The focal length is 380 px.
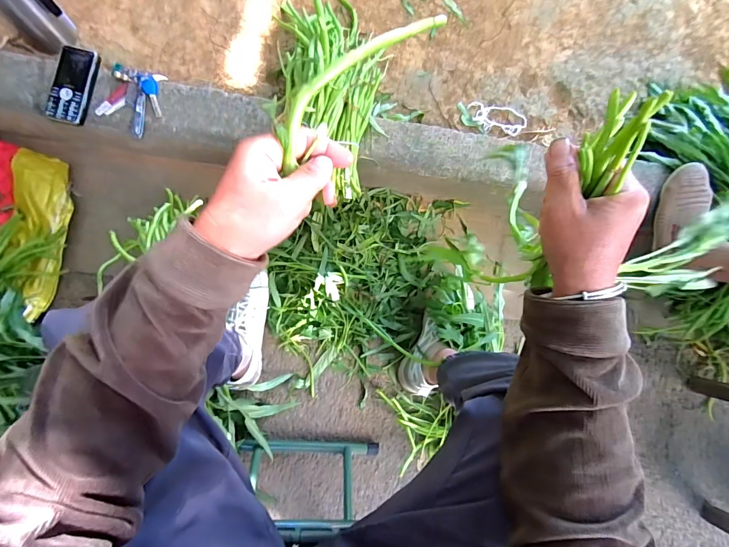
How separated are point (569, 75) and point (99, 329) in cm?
95.4

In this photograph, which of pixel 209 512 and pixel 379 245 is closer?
pixel 209 512

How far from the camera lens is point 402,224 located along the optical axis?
0.82 metres

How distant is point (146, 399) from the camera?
9.59 inches

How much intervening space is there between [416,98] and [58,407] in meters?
0.75

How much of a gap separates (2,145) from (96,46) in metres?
0.26

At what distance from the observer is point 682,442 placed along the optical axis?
889mm

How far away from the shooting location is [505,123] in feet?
2.59

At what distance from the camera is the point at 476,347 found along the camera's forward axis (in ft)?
2.23

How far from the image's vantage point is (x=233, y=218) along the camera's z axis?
8.90 inches

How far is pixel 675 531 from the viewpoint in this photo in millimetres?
859

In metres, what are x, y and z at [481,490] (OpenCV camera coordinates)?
(0.107, 0.198, 0.343)

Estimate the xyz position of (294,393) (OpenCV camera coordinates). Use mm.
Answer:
(-143, 244, 763)

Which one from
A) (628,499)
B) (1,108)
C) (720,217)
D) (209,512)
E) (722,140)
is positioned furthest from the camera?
(722,140)

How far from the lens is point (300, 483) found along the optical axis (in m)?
0.75

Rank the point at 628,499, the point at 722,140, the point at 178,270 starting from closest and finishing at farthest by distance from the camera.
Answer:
the point at 178,270 → the point at 628,499 → the point at 722,140

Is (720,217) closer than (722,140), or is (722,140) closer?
(720,217)

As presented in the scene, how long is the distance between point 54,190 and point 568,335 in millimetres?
863

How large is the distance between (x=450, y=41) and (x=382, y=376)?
72.3cm

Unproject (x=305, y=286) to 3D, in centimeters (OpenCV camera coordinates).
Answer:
(-12.0, 2.6, 76.5)

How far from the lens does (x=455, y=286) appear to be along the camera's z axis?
701 millimetres

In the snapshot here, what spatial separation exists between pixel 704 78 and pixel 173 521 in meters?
1.30

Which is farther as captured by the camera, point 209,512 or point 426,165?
point 426,165
